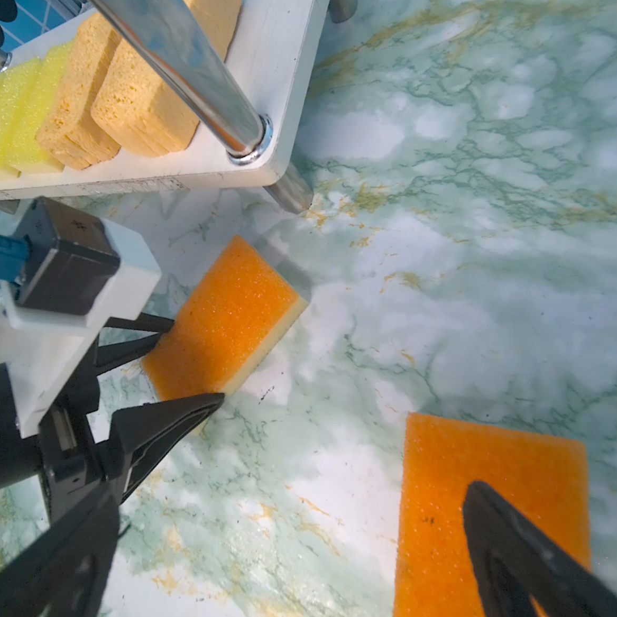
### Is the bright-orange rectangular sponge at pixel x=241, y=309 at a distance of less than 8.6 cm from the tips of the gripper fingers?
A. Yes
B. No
B.

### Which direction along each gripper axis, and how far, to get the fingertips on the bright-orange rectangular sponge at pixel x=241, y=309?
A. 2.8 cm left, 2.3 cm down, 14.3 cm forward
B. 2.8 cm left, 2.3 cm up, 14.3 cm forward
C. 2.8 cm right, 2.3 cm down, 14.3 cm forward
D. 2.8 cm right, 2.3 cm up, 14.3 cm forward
A.

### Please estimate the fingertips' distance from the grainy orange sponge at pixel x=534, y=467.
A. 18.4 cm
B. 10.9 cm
B.

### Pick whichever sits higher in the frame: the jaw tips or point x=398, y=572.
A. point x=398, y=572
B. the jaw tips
B.

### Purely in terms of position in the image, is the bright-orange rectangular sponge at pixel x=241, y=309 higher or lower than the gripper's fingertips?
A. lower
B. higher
B.

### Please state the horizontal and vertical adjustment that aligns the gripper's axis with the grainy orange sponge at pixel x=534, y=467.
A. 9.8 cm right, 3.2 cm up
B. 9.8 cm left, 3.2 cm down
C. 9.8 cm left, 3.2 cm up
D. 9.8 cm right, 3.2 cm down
D.

